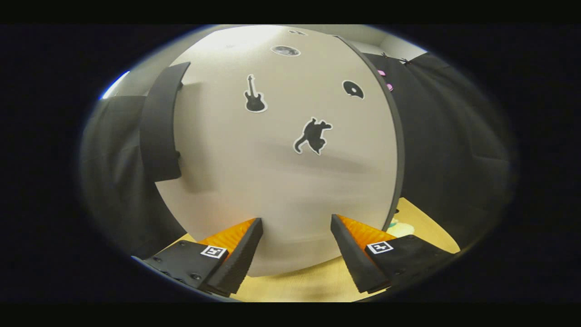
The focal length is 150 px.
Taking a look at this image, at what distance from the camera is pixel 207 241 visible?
8.6 centimetres

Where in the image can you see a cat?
(312,136)

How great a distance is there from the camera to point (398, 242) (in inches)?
2.72

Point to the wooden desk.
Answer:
(312, 284)

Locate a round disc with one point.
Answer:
(352, 88)

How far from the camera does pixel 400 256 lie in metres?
0.053

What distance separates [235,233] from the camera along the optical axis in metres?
0.108

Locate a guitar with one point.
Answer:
[255, 94]

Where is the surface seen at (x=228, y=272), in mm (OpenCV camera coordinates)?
(-35, 62, 53)

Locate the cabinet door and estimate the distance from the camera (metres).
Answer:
(281, 181), 0.157 metres

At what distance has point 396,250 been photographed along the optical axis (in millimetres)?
60

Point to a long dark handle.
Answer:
(158, 126)

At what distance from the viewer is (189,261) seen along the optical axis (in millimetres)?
50

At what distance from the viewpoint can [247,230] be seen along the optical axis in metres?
0.117

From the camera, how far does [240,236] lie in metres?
0.104
